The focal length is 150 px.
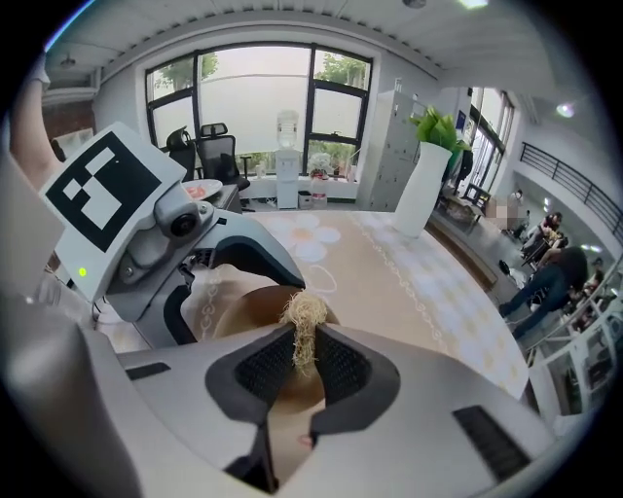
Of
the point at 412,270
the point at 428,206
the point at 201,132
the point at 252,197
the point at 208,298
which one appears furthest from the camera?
the point at 252,197

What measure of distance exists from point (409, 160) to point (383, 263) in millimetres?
2374

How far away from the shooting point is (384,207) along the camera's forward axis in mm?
2191

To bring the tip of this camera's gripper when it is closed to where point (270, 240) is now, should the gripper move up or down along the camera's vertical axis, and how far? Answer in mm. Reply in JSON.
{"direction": "up", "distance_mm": 64}

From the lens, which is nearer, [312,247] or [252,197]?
[312,247]

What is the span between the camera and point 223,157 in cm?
154.0

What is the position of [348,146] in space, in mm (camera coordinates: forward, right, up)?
(2125, 699, 1798)

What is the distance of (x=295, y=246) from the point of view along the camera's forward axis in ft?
0.928

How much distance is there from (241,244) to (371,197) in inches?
92.22

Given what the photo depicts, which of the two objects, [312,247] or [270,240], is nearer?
[270,240]

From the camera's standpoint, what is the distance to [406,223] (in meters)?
0.333

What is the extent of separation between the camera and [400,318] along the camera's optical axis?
180mm

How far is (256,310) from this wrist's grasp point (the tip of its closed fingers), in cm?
6.2

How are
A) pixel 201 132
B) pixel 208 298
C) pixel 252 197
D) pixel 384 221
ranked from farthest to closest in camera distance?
pixel 252 197 → pixel 201 132 → pixel 384 221 → pixel 208 298

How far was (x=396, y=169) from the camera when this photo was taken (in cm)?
177.2

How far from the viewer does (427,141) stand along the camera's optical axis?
8.64 inches

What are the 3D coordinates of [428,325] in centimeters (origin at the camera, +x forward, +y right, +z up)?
(16.9, 18.1, -10.9)

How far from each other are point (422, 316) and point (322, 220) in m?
0.292

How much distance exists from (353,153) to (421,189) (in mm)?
2545

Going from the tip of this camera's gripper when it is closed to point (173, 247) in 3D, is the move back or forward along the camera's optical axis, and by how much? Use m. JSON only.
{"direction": "back", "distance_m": 0.026}

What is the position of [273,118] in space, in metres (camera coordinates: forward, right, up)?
(1.688, -0.510, 1.980)

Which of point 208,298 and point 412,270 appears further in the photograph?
point 412,270

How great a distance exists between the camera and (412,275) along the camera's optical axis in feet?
0.792

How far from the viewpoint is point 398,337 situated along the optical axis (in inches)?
6.26

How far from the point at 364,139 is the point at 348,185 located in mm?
803

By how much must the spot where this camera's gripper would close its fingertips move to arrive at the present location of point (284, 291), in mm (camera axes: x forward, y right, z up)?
(41, -17, 12)

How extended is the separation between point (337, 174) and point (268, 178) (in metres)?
1.153
